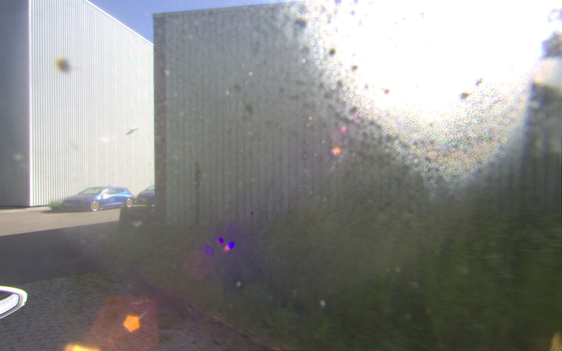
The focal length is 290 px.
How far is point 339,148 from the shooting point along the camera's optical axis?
6.35 meters

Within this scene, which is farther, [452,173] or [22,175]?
[22,175]

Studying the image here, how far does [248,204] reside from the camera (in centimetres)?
686

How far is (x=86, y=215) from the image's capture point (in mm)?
14253

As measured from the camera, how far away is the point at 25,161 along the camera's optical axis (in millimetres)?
17794

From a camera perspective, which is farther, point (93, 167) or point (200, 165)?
point (93, 167)

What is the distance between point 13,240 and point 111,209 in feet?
33.7

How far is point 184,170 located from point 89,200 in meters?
12.1

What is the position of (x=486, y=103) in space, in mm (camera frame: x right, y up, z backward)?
(3963, 1429, -5561)

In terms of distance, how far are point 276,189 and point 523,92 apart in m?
5.18

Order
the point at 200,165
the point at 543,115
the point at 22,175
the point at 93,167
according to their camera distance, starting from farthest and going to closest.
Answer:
the point at 93,167, the point at 22,175, the point at 200,165, the point at 543,115

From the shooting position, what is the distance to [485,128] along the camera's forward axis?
5581 mm

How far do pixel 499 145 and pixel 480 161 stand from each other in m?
0.42

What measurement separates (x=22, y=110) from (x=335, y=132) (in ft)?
69.2

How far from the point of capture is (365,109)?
619cm

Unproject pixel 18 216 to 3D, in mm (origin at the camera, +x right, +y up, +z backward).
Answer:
(-11942, -1544, -13034)

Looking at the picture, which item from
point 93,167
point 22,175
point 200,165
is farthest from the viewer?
point 93,167

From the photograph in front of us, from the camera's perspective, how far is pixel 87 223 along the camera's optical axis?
11.3 m

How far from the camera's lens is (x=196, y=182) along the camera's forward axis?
7245mm

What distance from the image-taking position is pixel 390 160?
238 inches

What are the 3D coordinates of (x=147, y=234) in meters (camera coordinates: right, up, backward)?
(-3.07, -1.18, -6.62)

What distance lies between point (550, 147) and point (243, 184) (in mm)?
6143

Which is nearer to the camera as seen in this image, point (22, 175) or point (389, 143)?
point (389, 143)
